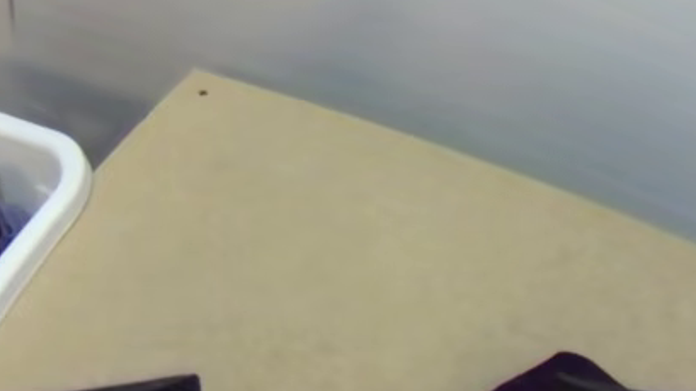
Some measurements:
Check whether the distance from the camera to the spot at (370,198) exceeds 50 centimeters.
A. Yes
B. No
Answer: B.
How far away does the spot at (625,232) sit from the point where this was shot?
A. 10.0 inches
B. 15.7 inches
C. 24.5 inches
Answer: B.
